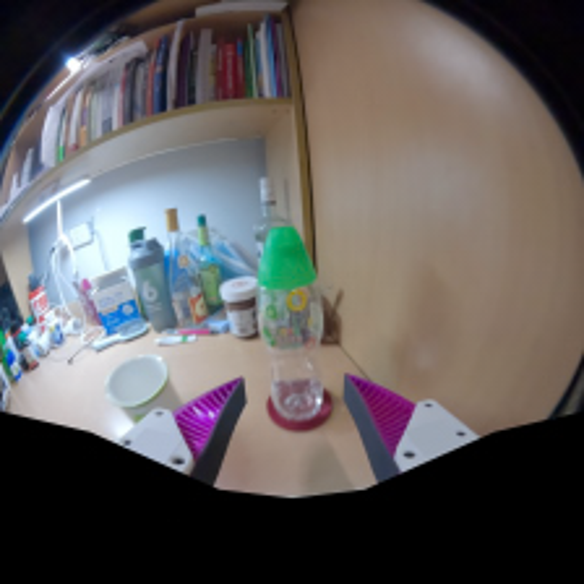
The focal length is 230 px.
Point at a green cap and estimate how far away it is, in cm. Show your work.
Position in the image: (285, 264)
Edges: (286, 228), (286, 288)
Size in the image = 288 − 228 = 60 px
Physical size ≈ 5.1 cm
Distance from the camera = focal length × physical size / size in the image = 230 × 5.1 / 60 = 19.6 cm
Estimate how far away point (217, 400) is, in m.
0.117
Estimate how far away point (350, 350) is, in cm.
37.4
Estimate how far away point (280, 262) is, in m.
0.185
